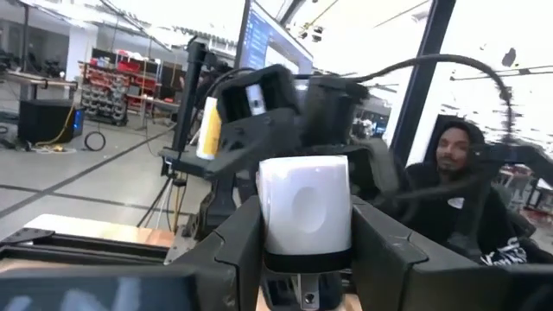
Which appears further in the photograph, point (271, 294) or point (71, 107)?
point (71, 107)

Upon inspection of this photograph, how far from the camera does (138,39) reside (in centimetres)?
444.0

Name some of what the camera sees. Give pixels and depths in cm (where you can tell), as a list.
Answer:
- person (458, 173)
- white block (304, 203): 8.9 cm

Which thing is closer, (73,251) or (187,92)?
(73,251)

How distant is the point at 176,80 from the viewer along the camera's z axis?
471.1cm

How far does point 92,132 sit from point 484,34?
5893 mm

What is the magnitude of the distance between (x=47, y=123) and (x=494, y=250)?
14.526 feet

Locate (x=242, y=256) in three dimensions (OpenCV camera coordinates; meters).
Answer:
(-0.008, 0.022, 0.063)

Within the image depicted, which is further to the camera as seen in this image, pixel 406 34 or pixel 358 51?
pixel 358 51

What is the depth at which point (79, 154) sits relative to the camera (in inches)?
138.48

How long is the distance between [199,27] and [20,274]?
203.37 inches

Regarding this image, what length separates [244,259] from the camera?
65mm

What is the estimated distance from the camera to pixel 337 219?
0.292 ft

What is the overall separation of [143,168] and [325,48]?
3264 mm

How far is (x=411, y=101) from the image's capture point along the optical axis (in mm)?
582

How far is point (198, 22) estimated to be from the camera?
4.517 metres

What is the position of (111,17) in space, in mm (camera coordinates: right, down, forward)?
(-2582, -2170, 4279)

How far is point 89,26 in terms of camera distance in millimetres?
4249
